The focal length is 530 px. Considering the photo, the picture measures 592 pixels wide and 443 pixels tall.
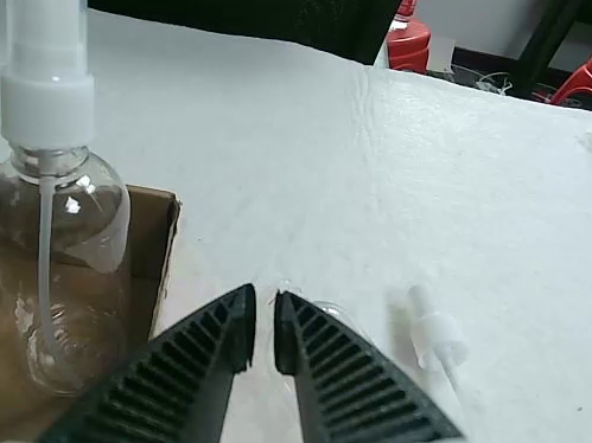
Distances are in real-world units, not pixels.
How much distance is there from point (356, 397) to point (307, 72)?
366 mm

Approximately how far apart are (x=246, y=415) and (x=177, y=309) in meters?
0.060

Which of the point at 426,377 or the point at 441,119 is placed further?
the point at 441,119

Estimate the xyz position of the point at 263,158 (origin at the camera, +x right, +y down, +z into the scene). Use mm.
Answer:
(-20, -41, 341)

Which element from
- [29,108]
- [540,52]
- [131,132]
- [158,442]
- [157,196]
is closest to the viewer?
[158,442]

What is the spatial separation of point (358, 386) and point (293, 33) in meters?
0.575

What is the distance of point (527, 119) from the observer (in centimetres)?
46.1

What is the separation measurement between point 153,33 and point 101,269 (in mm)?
289

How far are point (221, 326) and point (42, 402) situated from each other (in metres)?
0.134

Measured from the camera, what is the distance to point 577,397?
26.6 centimetres

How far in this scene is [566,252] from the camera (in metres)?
0.349

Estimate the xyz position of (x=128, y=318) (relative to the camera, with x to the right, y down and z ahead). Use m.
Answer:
(-0.074, 0.043, 0.237)

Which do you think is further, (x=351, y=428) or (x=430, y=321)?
(x=430, y=321)

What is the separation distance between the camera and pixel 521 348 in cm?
27.9

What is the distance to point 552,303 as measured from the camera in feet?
1.016

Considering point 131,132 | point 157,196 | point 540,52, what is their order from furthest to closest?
1. point 540,52
2. point 131,132
3. point 157,196

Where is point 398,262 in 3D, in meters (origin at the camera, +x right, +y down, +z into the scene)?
(0.058, 0.023, 0.304)

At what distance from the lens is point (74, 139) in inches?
5.72

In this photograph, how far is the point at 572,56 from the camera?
6.785 feet

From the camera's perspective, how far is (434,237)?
325 millimetres

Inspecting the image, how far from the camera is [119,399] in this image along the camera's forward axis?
9.3 cm

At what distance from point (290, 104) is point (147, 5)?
0.305 metres

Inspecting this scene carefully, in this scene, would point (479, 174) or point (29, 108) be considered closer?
point (29, 108)
